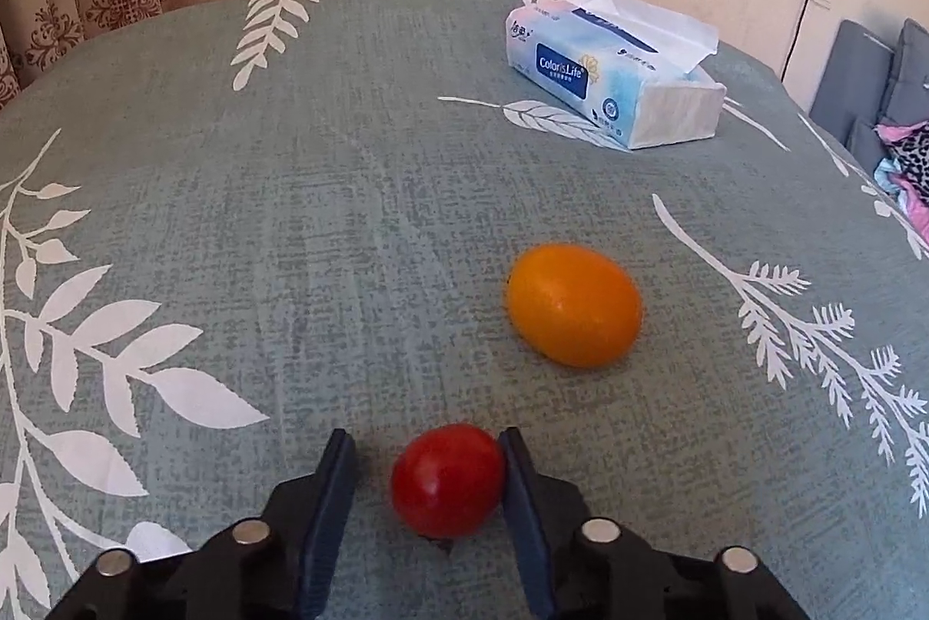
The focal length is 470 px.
The small red tomato at (449, 481) has a width of 1 in.
Between the tissue pack at (615, 74) and the orange citrus fruit at (575, 305), the lens is nearest to the orange citrus fruit.
Between the counter at (276, 243) and the small red tomato at (449, 481), the one that comes first in depth is the small red tomato.
